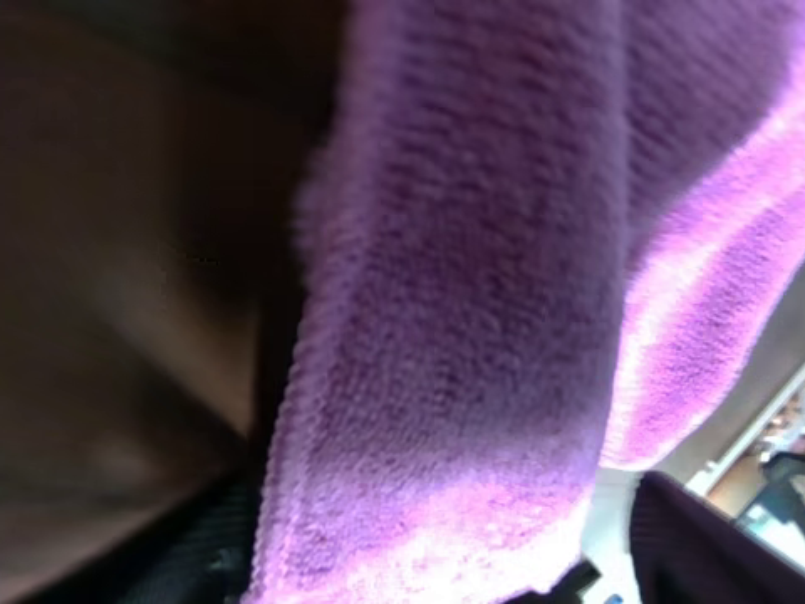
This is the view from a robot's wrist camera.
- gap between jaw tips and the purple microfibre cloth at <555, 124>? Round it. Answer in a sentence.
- The distance separating the purple microfibre cloth at <555, 124> from the fingertips is 3 inches.
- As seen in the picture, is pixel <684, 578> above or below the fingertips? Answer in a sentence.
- Pixel <684, 578> appears below the fingertips in the picture.
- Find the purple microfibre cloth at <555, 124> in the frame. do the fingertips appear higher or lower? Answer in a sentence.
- The fingertips are lower in the frame.
